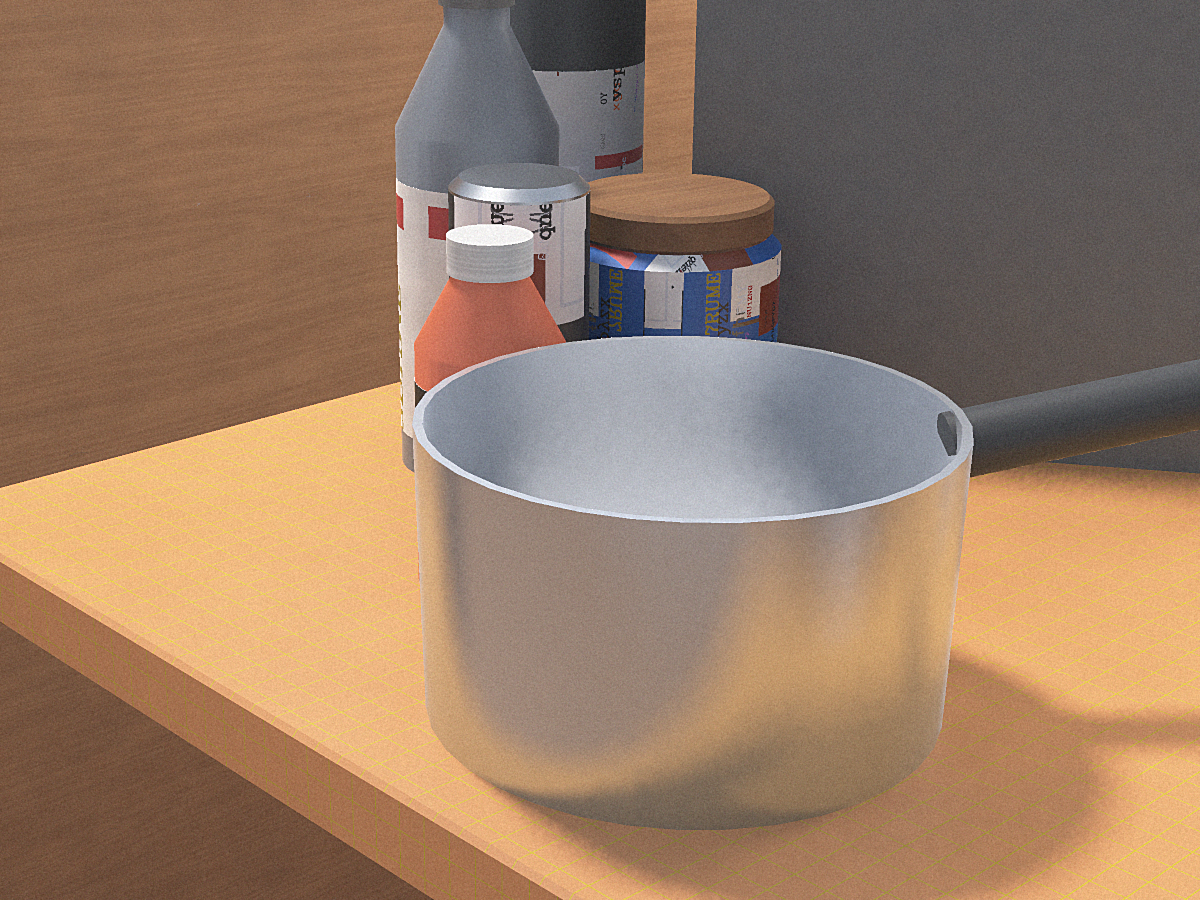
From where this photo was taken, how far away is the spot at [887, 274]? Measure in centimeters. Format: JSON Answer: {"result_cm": 83.8}
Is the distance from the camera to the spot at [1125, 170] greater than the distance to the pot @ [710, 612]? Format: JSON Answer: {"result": true}
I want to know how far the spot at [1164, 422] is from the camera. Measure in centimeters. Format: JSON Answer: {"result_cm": 62.2}
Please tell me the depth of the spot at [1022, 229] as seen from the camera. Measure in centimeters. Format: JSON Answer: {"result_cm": 82.2}
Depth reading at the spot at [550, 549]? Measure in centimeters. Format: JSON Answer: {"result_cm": 55.0}
